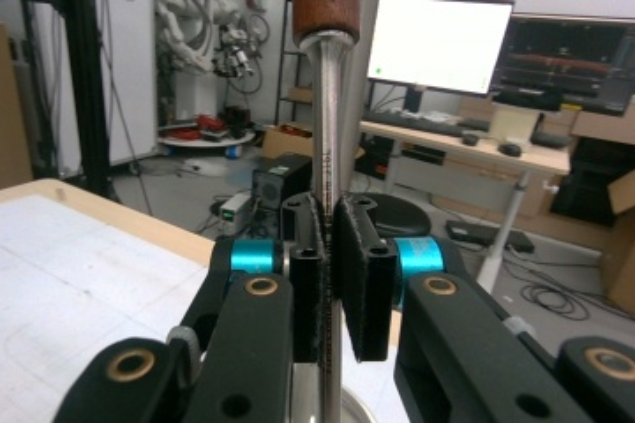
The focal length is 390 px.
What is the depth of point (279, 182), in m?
1.721
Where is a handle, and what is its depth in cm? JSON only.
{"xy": [314, 22], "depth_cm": 10.9}
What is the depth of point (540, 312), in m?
1.572
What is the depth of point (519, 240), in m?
2.055
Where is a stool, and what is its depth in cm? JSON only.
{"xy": [403, 222], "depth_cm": 120.6}
